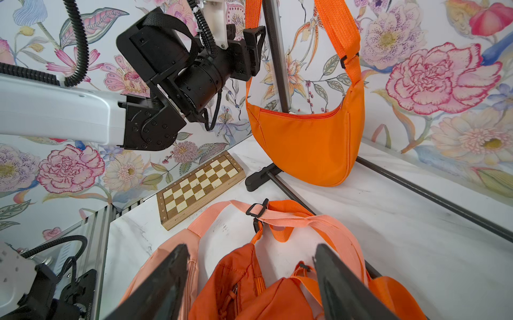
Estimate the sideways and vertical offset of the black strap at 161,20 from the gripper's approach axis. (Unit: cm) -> left: 9.6 and up: 12.1
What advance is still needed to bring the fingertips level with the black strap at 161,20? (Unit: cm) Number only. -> 16.4
